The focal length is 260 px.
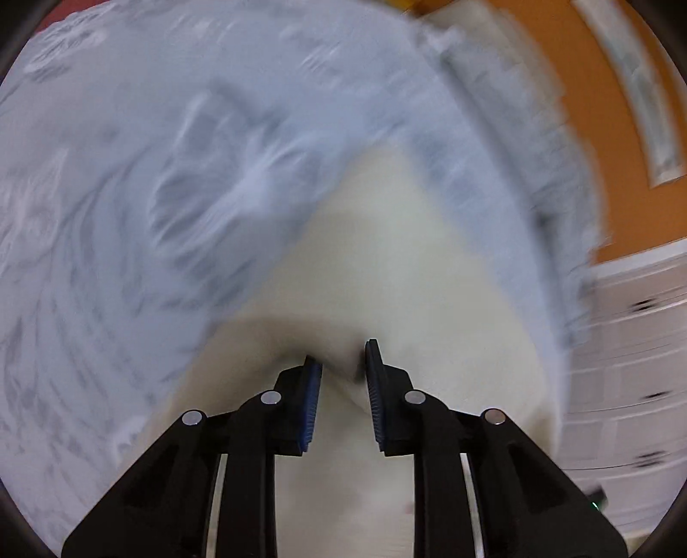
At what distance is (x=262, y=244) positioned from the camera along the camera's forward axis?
138mm

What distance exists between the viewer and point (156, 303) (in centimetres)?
9.9

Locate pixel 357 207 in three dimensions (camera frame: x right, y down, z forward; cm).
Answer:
(1.1, -5.3, 18.8)

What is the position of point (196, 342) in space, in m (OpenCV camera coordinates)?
(-0.068, 0.029, 0.107)

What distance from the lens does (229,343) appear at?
117mm

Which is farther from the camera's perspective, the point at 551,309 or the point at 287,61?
the point at 551,309

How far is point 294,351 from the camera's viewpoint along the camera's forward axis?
0.14 metres

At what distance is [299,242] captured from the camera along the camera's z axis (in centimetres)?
15.3

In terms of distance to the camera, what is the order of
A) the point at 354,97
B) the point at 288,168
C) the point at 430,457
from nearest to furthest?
the point at 430,457, the point at 288,168, the point at 354,97

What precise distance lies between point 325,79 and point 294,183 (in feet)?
0.46

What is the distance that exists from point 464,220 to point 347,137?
19.2cm

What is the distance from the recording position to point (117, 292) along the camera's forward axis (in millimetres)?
87

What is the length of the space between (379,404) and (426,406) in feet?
0.05

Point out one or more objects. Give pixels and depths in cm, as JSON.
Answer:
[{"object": "cream-white garment", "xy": [387, 266], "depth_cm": 19.1}, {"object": "pale grey patterned bedsheet", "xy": [129, 172], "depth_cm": 9.5}]

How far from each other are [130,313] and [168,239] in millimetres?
40

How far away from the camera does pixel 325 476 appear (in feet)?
0.41

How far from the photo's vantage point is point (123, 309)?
0.09 m

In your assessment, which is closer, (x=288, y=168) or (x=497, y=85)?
(x=288, y=168)
